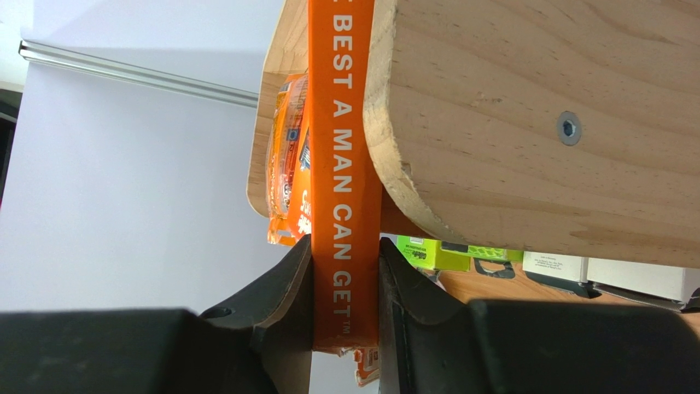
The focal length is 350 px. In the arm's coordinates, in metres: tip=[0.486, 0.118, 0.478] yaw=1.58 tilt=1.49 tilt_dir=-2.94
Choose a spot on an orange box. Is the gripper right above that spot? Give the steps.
Orange box: pixel (346, 185)
Where the gripper would land: (655, 280)
Error right in the picture ≈ 0.040 m (measured parallel to the ground, though from here the point appears left of the landing spot)
Error up in the picture ≈ 0.000 m
Picture right, in the arm's axes = (cos(yaw), sin(yaw)) = (cos(1.58), sin(1.58)) = (-0.009, 1.000)
Picture up, in the arm's axes = (-sin(yaw), cos(yaw)) = (-1.000, -0.009)
Move = error right × picture right + error up × picture up = 0.040 × (-0.009, 1.000) + 0.000 × (-1.000, -0.009) = (0.000, 0.040) m
Goal = tip + move = (0.486, 0.118) + (0.000, 0.040) = (0.486, 0.158) m
Length of the move = √(0.000² + 0.040²) = 0.040 m
Lined up (within 0.02 m)? 0.040 ≥ 0.02, so no
